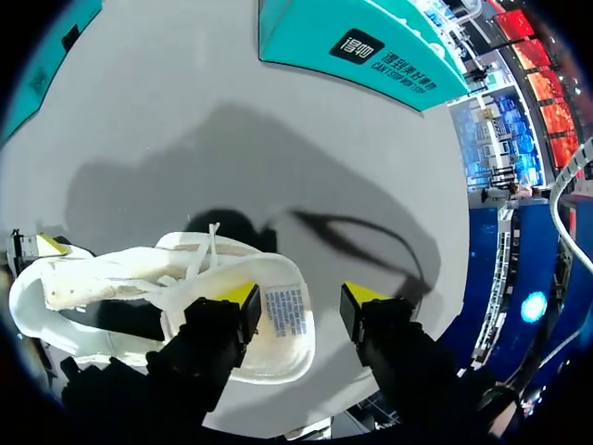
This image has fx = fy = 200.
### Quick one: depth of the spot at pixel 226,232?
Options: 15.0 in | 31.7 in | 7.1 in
7.1 in

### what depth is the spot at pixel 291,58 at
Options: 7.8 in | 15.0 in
7.8 in

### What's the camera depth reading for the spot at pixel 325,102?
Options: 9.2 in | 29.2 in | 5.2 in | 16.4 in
9.2 in

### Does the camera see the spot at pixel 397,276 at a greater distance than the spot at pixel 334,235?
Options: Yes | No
Yes

